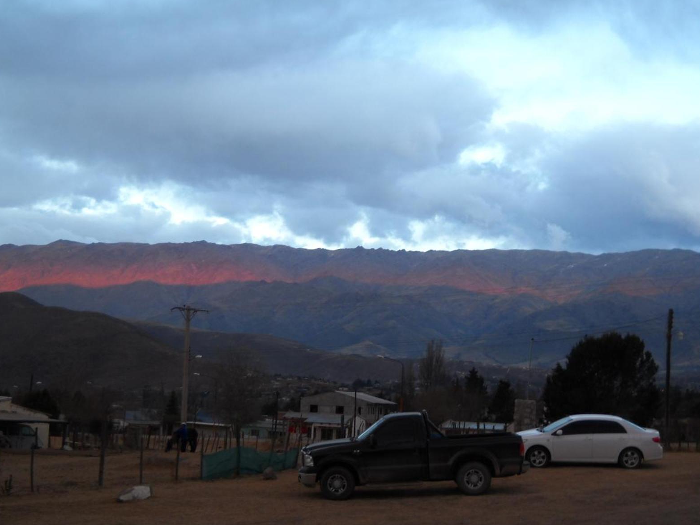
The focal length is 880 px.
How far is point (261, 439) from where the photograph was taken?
6805cm

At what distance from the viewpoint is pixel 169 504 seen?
18383mm

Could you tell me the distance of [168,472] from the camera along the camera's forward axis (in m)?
27.9

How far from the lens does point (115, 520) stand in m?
16.0

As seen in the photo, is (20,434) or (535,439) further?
(20,434)

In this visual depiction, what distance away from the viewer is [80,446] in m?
52.5

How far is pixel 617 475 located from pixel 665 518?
24.1 ft

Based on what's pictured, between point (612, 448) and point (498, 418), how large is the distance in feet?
159

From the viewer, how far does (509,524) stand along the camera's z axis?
1488 cm

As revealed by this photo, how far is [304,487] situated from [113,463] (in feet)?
47.7

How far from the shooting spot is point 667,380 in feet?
149

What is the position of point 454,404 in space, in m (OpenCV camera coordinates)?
(8.82, 12.02, 73.83)

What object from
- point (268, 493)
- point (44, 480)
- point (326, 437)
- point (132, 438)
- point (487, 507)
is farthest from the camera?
point (326, 437)

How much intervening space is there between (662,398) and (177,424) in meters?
40.8

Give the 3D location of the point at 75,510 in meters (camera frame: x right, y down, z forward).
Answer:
(-5.40, 4.89, 17.40)

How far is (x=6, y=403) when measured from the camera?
5957 cm

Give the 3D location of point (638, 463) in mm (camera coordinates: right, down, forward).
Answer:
(7839, 5458, 23605)

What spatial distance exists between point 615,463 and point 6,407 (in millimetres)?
47125

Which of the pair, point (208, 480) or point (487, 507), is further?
point (208, 480)

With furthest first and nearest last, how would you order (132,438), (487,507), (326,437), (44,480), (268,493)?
(326,437)
(132,438)
(44,480)
(268,493)
(487,507)

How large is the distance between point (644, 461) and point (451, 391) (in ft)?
178

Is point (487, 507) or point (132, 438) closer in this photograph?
point (487, 507)

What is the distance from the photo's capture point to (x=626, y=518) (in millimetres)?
14918
